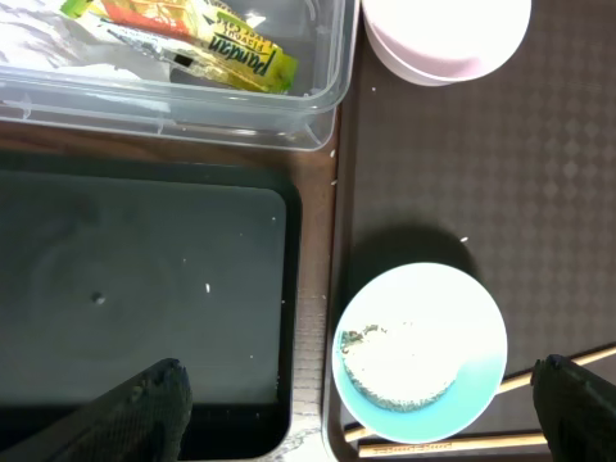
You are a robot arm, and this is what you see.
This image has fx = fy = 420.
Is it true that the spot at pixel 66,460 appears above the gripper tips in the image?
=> No.
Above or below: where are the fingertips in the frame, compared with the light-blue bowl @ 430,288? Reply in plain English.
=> In the frame, the fingertips are below the light-blue bowl @ 430,288.
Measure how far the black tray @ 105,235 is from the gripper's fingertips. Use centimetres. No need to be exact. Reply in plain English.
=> I'd put it at 26 cm.
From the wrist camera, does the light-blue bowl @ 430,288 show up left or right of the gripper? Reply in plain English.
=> Pretty sure it's right.
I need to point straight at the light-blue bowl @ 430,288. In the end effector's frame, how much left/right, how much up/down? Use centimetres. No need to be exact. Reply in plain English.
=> It's 5 cm to the right and 10 cm down in the gripper's frame.
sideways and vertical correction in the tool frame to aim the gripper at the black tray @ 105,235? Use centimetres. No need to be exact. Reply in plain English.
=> The sideways and vertical offset from the gripper's axis to the black tray @ 105,235 is 17 cm to the left and 6 cm down.
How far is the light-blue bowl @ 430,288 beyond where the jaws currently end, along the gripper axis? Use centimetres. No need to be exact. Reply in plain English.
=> The light-blue bowl @ 430,288: 19 cm.
